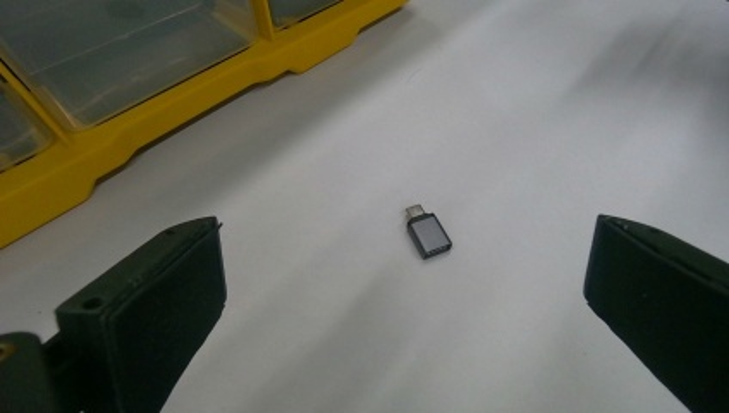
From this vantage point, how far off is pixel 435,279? 0.16 m
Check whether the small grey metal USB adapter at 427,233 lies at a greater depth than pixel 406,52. No
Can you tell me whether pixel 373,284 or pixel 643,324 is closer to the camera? Pixel 643,324
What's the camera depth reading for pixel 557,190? 0.19 m
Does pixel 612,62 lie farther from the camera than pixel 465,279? Yes
